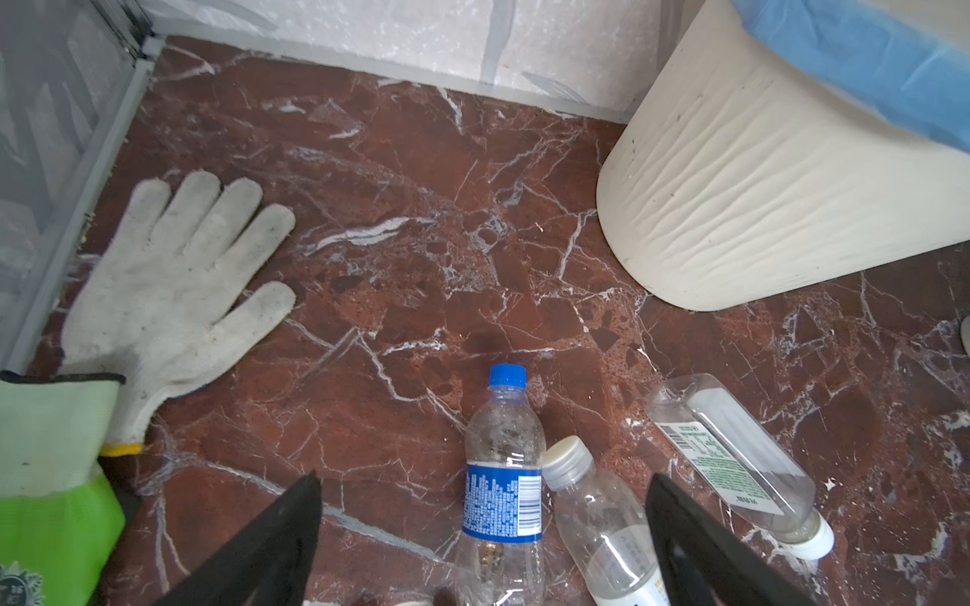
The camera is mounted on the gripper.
Swiping on a touchscreen showing this image from the blue-capped bottle seen at x=504, y=472 straight over to the white glove, would the swipe go left or right? Answer in JSON.

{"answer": "left"}

If a robot asked for the rightmost of the blue-capped bottle seen at x=504, y=472 and the white glove picked the blue-capped bottle seen at x=504, y=472, did it make a mistake? Answer in JSON.

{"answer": "no"}

